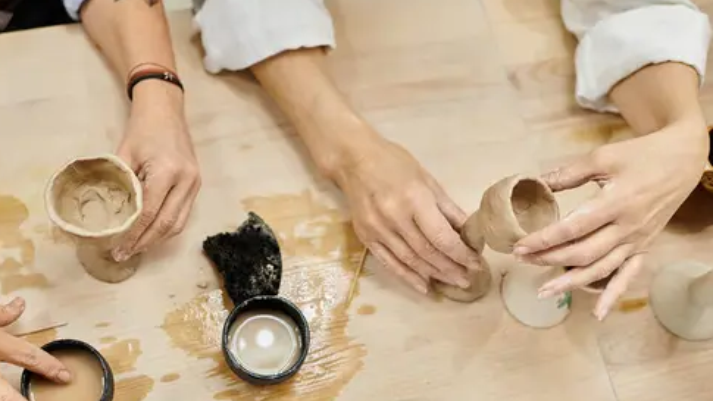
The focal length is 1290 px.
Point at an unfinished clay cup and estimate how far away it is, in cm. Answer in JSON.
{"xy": [96, 212], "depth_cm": 92.2}
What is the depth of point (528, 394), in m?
0.949
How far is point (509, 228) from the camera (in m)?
0.866
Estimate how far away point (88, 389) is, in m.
0.923
